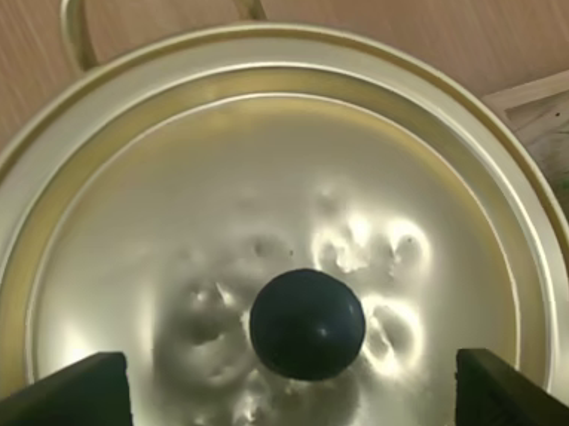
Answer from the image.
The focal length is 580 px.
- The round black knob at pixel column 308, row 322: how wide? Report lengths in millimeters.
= 27
